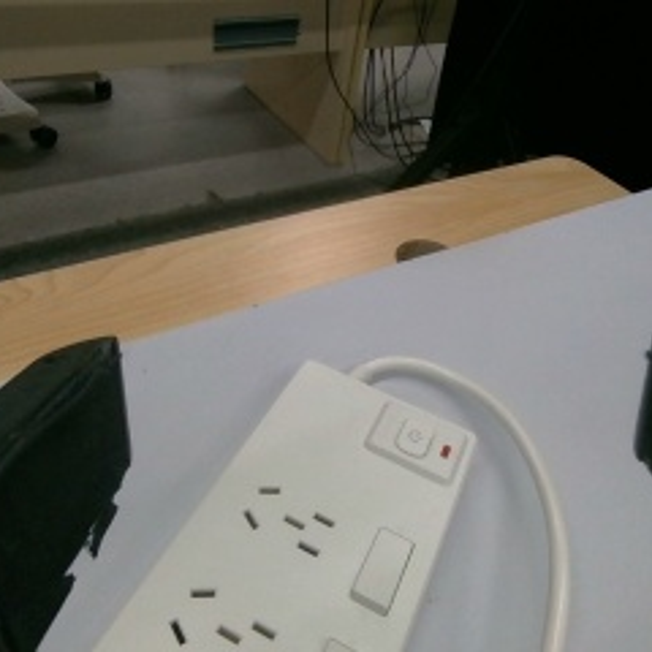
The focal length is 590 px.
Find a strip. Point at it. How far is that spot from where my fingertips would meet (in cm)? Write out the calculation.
Where the fingertips would meet: at (371, 365), depth ≈ 11.4 cm
Strip: at (316, 541), depth ≈ 21.1 cm
Forward = object depth - fingertip depth = 21.1 - 11.4 = 9.7 cm
Right of the fingertips ≈ -1.1 cm
Down from the fingertips ≈ 7.0 cm
Total distance = sqrt(forward^2 + right^2 + down^2) = sqrt(9.7^2 + (-1.1)^2 + 7.0^2) = 12.0 cm
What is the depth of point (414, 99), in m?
1.906
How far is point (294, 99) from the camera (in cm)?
181.0
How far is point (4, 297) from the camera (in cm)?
34.1
